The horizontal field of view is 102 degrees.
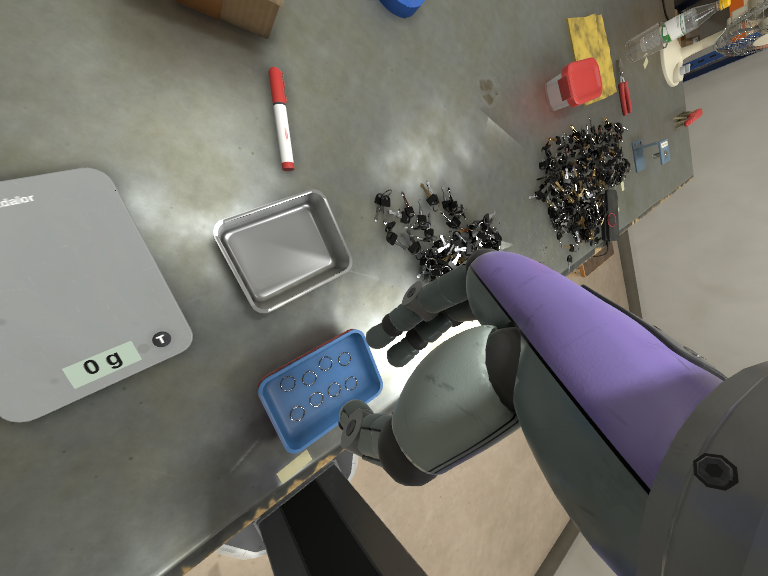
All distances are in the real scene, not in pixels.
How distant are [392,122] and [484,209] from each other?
0.893 ft

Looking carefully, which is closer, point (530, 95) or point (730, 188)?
point (530, 95)

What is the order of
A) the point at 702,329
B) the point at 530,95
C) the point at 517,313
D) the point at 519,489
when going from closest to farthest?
the point at 517,313 < the point at 530,95 < the point at 519,489 < the point at 702,329

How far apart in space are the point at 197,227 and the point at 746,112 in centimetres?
313.7

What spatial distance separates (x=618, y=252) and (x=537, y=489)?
6.941ft

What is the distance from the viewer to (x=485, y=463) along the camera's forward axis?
6.128ft

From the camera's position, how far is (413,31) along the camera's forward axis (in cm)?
57.6

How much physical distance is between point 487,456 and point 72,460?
1993 mm

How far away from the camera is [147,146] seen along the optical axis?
1.204 feet

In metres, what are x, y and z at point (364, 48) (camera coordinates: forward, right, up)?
(0.522, -0.033, 0.399)

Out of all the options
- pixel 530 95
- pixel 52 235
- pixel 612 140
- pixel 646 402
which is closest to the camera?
pixel 646 402

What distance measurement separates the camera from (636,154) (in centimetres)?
110.7

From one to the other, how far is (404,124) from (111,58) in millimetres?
407

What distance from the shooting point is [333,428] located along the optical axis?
49.6 cm

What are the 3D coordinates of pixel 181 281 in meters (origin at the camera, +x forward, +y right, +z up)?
(0.386, -0.250, 0.008)

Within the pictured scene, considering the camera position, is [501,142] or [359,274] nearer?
[359,274]

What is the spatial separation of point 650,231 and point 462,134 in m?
2.826

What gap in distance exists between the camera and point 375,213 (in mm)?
535

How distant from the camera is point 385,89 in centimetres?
54.5

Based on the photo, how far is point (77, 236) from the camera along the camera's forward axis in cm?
32.2

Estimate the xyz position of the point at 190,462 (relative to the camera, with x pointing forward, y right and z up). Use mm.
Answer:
(392, -243, -219)

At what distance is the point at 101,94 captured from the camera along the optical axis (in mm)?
345

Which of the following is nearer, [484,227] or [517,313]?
[517,313]
